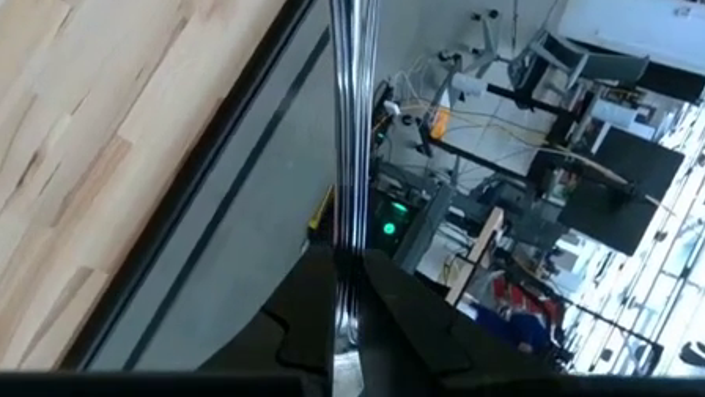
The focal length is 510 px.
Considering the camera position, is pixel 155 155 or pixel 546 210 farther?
pixel 546 210

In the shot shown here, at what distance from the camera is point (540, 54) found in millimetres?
3751

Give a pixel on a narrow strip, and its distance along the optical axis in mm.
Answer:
(350, 84), 96 mm

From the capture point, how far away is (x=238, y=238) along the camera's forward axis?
92.65 inches

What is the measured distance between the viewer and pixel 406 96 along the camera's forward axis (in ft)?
11.196

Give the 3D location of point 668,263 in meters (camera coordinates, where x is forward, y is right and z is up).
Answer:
(3.731, 2.135, -0.441)

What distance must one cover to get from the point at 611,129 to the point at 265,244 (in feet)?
7.244

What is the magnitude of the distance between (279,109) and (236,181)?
36.3 centimetres

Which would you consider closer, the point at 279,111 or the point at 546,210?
the point at 279,111

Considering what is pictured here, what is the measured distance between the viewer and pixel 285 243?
2.815 meters

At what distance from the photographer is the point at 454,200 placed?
3340mm

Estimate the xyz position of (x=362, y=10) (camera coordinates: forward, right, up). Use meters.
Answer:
(0.095, 0.002, 0.035)

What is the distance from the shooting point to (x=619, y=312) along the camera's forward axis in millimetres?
3746

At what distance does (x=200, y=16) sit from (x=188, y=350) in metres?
2.241

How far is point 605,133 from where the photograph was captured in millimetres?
3247

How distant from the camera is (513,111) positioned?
3.775 meters

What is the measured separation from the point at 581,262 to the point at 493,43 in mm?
1772

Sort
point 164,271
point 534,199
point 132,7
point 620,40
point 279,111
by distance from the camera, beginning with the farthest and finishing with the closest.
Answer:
point 620,40
point 534,199
point 279,111
point 164,271
point 132,7
